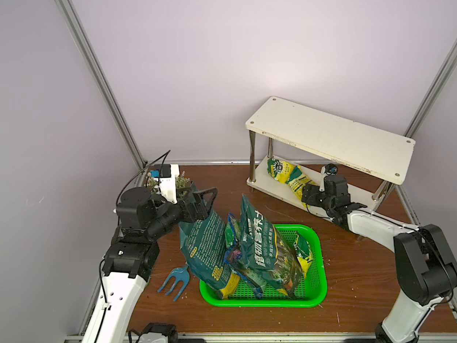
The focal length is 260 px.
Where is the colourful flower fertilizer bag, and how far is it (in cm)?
(233, 235), 78.2 cm
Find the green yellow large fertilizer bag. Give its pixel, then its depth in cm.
(264, 247), 72.6 cm
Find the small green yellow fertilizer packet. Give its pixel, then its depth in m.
(303, 249), 0.844 m
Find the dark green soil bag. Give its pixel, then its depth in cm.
(204, 245), 72.6 cm
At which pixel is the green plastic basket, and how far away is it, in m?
(243, 294), 0.851 m
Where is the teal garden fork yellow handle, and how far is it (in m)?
(176, 273), 0.887 m
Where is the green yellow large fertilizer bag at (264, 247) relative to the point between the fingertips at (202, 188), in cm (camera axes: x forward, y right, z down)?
3.1, 16.2, 16.3
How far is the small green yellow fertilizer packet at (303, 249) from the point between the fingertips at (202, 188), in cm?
38.2
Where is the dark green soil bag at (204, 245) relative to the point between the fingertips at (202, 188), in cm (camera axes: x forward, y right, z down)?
3.2, -0.2, 15.6
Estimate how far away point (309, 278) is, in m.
0.87
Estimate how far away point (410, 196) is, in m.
1.16
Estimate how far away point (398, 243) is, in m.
0.50
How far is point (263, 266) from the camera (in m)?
0.68
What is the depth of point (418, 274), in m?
0.48
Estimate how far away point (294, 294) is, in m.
0.84
